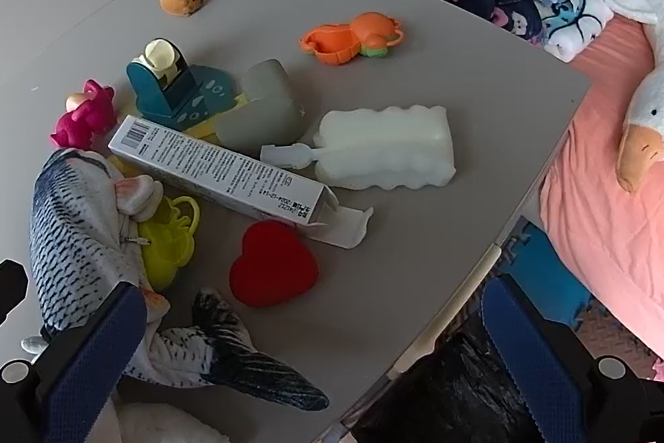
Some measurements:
(1) What does the red heart located at [274, 268] measure across? Give it in centimeters.
Solution: Around 4.5 centimeters.
(2) How wide is the long white carton from the gripper's point of view? Give it in centimeters.
Solution: Around 3.1 centimeters.
(3) the red heart located at [274, 268] vs the black bin bag, which is further away
Solution: The black bin bag.
